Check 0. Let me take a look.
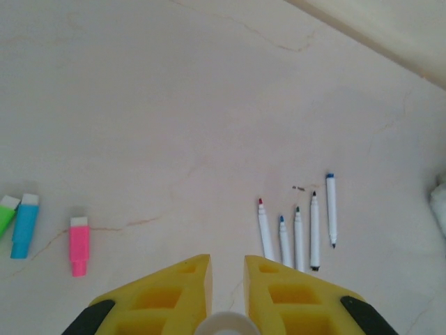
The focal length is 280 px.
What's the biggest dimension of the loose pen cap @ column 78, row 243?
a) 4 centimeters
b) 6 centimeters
a
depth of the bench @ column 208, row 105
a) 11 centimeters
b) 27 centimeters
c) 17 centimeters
b
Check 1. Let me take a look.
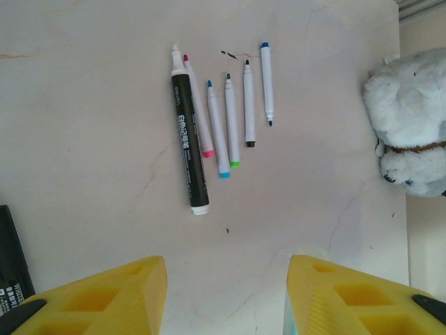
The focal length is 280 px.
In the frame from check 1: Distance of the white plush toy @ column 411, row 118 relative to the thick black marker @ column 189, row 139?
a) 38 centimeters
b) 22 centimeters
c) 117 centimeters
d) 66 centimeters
a
